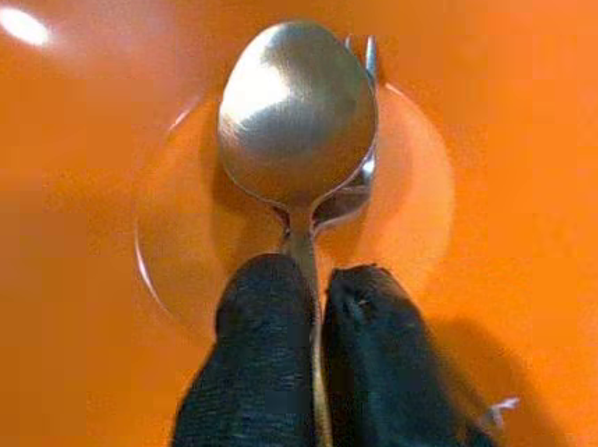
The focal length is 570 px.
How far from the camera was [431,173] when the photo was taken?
5.84 inches

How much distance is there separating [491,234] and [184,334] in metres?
0.09

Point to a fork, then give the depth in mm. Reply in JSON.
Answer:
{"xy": [363, 173], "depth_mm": 139}

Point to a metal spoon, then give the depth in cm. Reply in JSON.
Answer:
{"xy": [296, 126], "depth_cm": 14.0}

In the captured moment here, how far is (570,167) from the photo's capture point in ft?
0.41

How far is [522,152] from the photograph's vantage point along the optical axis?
0.443 feet

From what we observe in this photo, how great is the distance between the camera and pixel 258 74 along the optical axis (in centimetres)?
14.4

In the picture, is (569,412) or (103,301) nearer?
(569,412)

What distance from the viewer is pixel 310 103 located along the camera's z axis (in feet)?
0.46

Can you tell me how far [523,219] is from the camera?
0.428 feet

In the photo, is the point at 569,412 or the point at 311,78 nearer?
the point at 569,412

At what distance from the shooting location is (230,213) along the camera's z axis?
0.567 ft

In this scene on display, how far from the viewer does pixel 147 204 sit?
185 millimetres

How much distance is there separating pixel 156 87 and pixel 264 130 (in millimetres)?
69

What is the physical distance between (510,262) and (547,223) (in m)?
0.01

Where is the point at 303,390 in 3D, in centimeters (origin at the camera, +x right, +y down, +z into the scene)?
(0.0, 1.9, 6.6)

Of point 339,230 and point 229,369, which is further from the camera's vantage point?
point 339,230

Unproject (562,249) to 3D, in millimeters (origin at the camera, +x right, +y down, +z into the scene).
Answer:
(55, 6, 121)

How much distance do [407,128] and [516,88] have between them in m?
0.03
